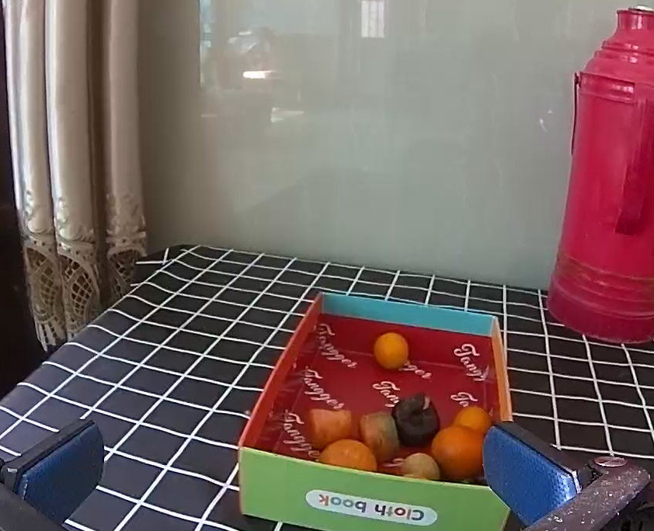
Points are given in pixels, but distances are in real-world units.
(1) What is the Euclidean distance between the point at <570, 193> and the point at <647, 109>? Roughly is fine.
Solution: Estimated: 16 cm.
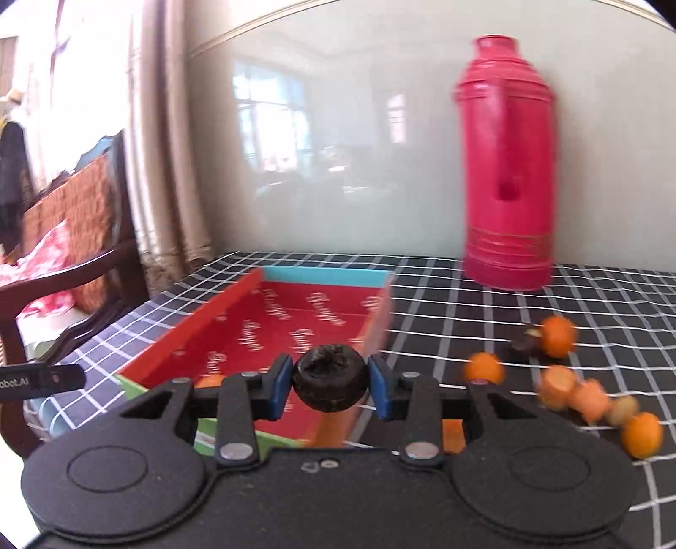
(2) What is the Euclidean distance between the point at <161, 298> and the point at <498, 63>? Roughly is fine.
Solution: Estimated: 62 cm.
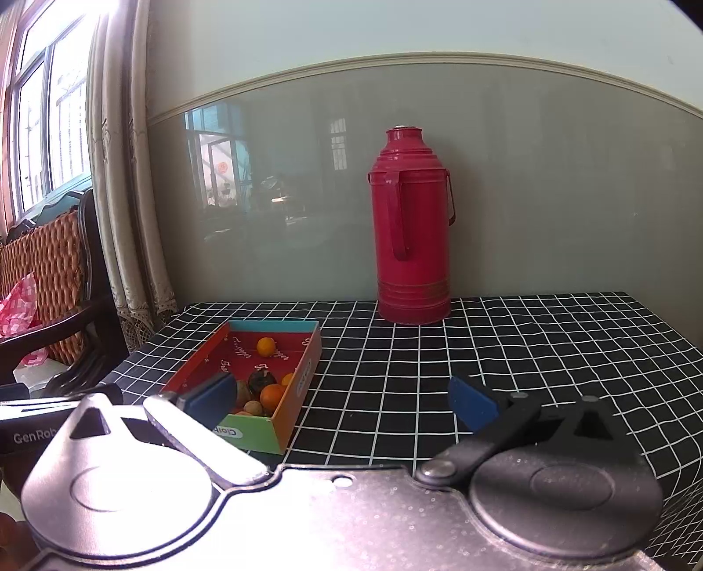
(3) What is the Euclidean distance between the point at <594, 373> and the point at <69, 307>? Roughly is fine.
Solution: Estimated: 126 cm.
